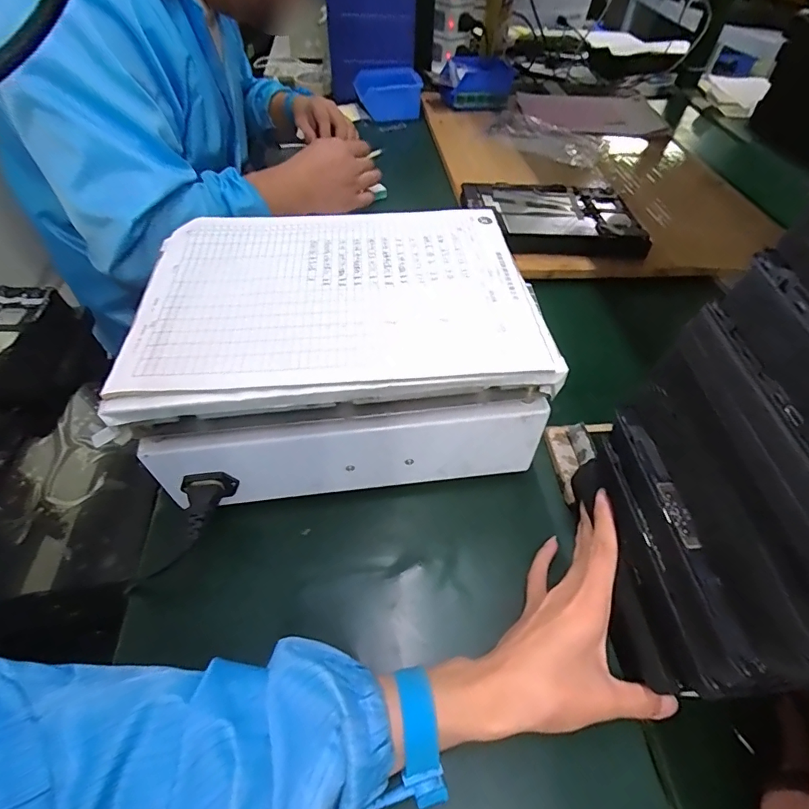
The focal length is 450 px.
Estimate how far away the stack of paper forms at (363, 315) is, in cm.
34.9
